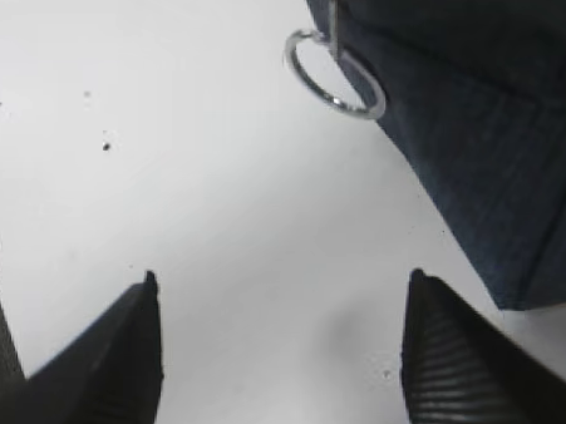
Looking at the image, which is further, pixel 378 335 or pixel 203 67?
pixel 203 67

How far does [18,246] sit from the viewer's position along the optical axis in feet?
0.826

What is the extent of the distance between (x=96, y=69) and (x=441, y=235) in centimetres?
17.1

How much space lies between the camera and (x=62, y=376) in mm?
84

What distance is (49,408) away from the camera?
76 millimetres

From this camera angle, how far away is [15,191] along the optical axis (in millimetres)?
263

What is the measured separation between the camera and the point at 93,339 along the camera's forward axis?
9.3 centimetres

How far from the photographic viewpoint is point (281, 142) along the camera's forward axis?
236mm

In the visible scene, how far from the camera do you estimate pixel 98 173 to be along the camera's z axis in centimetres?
25.4

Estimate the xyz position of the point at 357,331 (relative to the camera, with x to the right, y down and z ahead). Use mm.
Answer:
(24, 39, 201)

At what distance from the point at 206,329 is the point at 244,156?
0.220 feet

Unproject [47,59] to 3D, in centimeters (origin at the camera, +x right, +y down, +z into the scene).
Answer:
(-11.1, -7.2, 28.9)

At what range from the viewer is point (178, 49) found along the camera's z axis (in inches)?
10.58

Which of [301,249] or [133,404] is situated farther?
[301,249]

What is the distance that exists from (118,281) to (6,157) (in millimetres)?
88

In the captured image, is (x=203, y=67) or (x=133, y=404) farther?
(x=203, y=67)

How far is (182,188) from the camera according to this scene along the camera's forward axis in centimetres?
24.0

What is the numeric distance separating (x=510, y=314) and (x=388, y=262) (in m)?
0.040

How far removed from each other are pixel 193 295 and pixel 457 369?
5.63 inches

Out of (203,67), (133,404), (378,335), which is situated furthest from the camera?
(203,67)

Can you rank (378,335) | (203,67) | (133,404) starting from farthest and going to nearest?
1. (203,67)
2. (378,335)
3. (133,404)

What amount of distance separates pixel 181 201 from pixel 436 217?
9.6 centimetres

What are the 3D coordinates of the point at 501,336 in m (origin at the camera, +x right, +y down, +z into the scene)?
(0.033, 0.019, 0.094)
